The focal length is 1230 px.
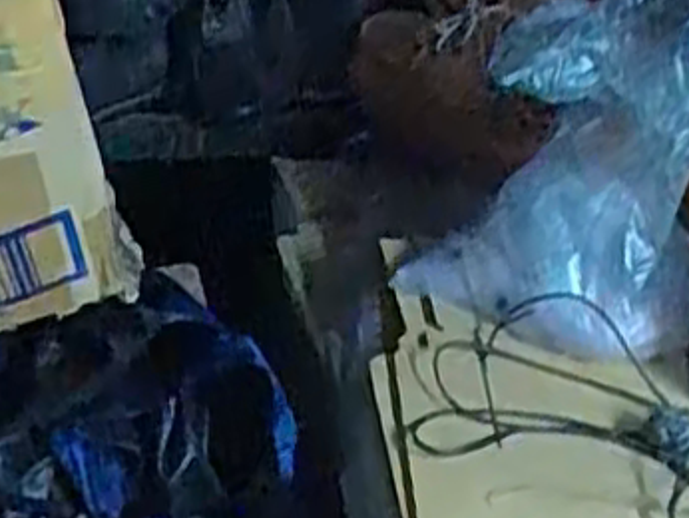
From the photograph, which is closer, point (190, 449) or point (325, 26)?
point (190, 449)

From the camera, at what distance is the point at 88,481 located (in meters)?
0.55

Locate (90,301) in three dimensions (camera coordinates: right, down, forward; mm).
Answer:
(-102, 17, 491)

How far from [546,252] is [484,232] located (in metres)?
0.04

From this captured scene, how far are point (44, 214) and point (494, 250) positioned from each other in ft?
0.78

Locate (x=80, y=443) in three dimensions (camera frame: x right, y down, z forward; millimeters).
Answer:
(-116, 81, 541)

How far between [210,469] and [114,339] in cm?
8.4

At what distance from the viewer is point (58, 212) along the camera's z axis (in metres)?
0.44

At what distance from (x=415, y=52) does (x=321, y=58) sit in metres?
0.11

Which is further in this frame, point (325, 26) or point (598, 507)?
point (325, 26)

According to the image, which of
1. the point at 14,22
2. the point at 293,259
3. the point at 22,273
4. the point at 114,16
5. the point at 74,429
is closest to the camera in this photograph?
the point at 14,22

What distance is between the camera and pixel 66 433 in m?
0.54

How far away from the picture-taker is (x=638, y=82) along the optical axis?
1.784 ft

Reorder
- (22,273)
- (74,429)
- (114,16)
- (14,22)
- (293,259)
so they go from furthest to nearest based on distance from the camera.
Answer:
(114,16) > (293,259) > (74,429) > (22,273) > (14,22)

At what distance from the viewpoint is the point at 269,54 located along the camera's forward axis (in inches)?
34.17

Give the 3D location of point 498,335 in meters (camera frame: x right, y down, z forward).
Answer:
(0.071, 0.035, 0.568)

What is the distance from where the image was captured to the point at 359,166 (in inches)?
30.41

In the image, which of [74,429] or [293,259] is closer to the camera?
[74,429]

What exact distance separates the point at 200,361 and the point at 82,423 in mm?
59

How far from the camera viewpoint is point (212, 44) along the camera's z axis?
87.2 cm

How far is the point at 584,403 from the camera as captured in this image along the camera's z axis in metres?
0.54

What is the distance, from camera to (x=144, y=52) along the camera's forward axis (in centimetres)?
83.0

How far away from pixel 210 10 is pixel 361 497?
47.1cm
